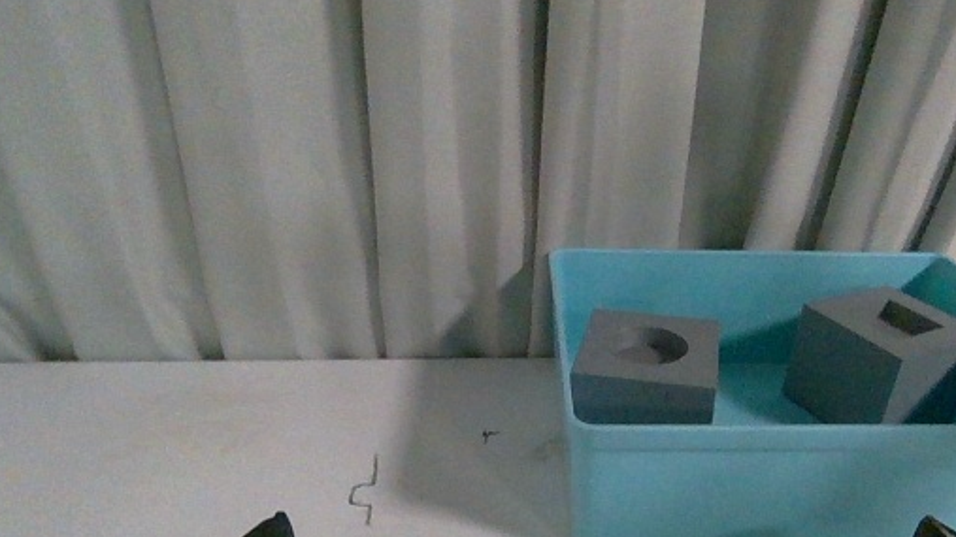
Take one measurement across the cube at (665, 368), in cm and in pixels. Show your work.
Physical size ~ 8.8 cm
Edge pixels: (574, 365), (717, 370)
Size in the image = sqrt((717 - 574)**2 + (370 - 365)**2) = 143 px
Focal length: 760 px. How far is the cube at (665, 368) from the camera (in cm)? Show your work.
Distance = focal length * physical size / size in the image = 760 * 8.8 / 143 = 46.8 cm
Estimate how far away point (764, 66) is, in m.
0.53
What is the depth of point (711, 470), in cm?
40.0
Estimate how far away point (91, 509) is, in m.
0.48
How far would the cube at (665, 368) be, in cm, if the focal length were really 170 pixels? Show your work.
Distance = focal length * physical size / size in the image = 170 * 8.8 / 143 = 10.5 cm
